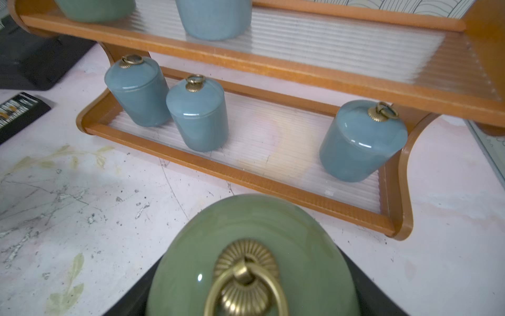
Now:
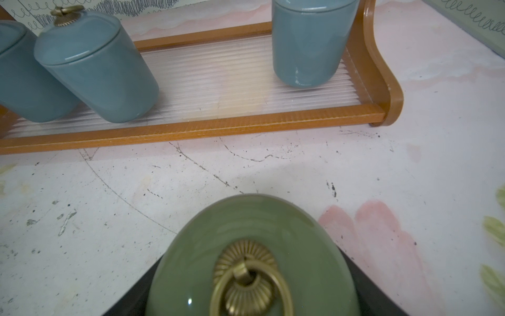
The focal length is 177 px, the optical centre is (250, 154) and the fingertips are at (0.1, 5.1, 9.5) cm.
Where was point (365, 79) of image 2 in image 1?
[389, 192]
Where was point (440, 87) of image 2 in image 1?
[453, 221]
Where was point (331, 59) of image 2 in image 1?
[365, 174]
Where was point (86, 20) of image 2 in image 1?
[205, 90]
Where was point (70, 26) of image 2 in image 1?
[194, 92]
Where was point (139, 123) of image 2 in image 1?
[206, 153]
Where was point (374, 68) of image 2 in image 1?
[398, 193]
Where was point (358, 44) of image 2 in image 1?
[393, 166]
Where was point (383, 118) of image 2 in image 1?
[392, 235]
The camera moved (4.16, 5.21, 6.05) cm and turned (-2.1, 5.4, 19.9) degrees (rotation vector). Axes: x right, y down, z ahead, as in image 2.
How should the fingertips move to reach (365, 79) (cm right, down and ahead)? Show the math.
In image 1: (389, 192)
Lens distortion: small, but non-square pixels can throw off triangulation
Depth by eye ≈ 19.0 cm
Right of the camera ≈ 12.4 cm
Down from the camera ≈ -7.5 cm
Offset = (right, down, depth) − fingertips = (12.4, -7.5, 19.0) − (0.1, 5.1, 9.5) = (12.3, -12.6, 9.5) cm
Between the fingers? no
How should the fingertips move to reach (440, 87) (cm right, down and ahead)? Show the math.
In image 1: (453, 221)
Lens distortion: small, but non-square pixels can throw off triangulation
Depth by eye ≈ 19.8 cm
Right of the camera ≈ 21.4 cm
Down from the camera ≈ -7.0 cm
Offset = (right, down, depth) − fingertips = (21.4, -7.0, 19.8) − (0.1, 5.1, 9.5) = (21.3, -12.1, 10.3) cm
Between the fingers? no
